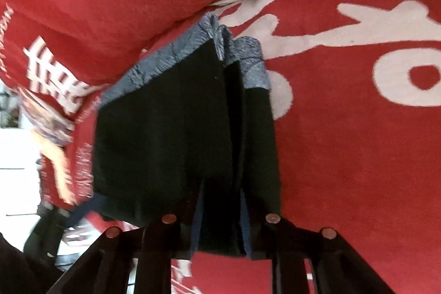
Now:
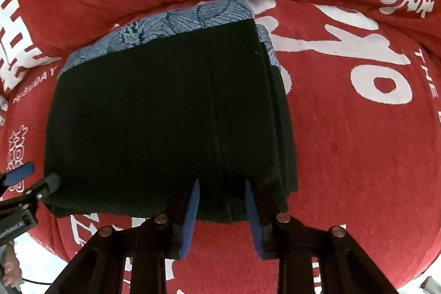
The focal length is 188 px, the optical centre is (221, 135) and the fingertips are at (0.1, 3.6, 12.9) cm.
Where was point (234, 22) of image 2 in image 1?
[196, 50]
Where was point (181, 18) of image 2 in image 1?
[163, 55]
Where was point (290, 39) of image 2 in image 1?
[293, 38]
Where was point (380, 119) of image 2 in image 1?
[417, 130]
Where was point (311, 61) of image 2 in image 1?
[318, 62]
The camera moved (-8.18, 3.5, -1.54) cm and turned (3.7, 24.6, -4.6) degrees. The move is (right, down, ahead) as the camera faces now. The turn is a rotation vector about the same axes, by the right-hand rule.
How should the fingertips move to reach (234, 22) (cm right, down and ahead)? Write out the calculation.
Match in image 1: (196, 50)
Lens distortion: significant, but it mostly cancels in the depth
With the camera's turn undone = (196, 50) rotated by (-3.7, -24.6, 4.6) degrees = (113, 47)
Parallax in x = 113 - 234 = -121 px
Pixels from centre = 113 - 221 = -108 px
Depth = (focal length * move right - pixels from centre * move ahead) / parallax = (188 * (-8.18) - (-108) * (-1.54)) / (-121) = (-1537.84 - 166.32) / (-121) = -1704.16 / (-121) = 14.1 cm
Right of the camera ~ 1.1 cm
Down from the camera ~ -9.8 cm
From the fingertips = (right, down, depth) - fingertips = (1.1, -9.8, 14.1) - (0.1, 3.6, 12.9) = (1.0, -13.4, 1.2) cm
If I closed now, would that point be between the fingertips? no
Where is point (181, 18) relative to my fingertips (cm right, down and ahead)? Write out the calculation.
Match in image 1: (163, 55)
Lens distortion: significant, but it mostly cancels in the depth
With the camera's turn undone = (163, 55) rotated by (-3.7, -24.6, 4.6) degrees = (66, 41)
Parallax in x = 66 - 181 = -115 px
Pixels from centre = 66 - 221 = -155 px
Depth = (focal length * move right - pixels from centre * move ahead) / parallax = (188 * (-8.18) - (-155) * (-1.54)) / (-115) = (-1537.84 - 238.7) / (-115) = -1776.54 / (-115) = 15.4 cm
Right of the camera ~ -3.9 cm
Down from the camera ~ -11.4 cm
From the fingertips = (right, down, depth) - fingertips = (-3.9, -11.4, 15.4) - (0.1, 3.6, 12.9) = (-4.0, -15.0, 2.5) cm
If I closed now, would that point be between the fingertips? no
